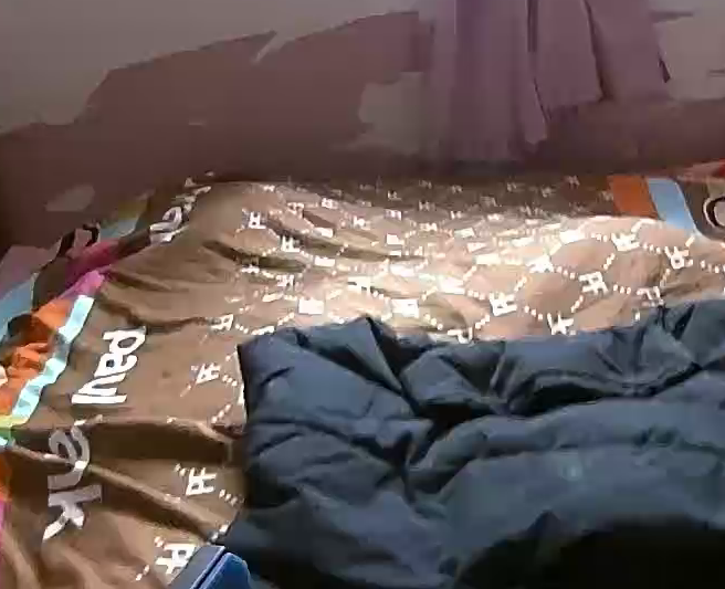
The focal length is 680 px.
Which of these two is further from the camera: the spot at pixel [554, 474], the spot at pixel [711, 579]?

The spot at pixel [554, 474], by depth.

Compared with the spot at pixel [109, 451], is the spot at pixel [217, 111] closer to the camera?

no

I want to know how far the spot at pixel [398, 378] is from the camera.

It's 22.7 inches away.

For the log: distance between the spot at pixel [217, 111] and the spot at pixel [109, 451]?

Estimated: 34.4 inches.

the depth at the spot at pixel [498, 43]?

46.4 inches, roughly.

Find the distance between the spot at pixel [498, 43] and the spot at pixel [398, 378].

32.8 inches or so.

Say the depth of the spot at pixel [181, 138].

52.3 inches, roughly.

